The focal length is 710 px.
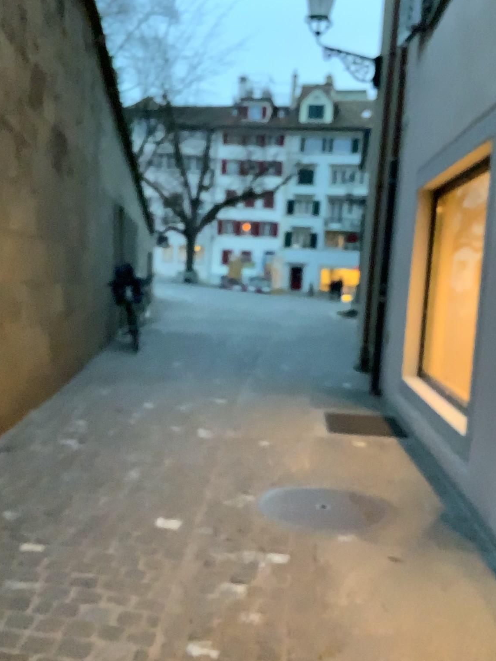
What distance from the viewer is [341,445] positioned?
490cm

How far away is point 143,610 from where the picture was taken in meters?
2.52

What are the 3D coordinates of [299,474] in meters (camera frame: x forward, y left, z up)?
(4.26, -0.31, -0.87)

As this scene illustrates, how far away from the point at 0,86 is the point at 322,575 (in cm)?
349

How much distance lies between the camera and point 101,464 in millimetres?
4109

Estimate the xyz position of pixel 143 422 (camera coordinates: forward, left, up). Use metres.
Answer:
(4.99, 0.74, -0.65)

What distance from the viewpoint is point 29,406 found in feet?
16.2

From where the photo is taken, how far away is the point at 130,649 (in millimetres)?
2270

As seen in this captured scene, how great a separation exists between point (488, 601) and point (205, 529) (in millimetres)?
1269

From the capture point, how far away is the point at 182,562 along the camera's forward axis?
294 cm

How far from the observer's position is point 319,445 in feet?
15.9

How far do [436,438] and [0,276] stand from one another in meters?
2.97

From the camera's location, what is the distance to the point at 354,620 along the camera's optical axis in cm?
253

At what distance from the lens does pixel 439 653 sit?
2.34 meters

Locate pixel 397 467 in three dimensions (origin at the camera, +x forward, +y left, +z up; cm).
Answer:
(451, -95, -87)
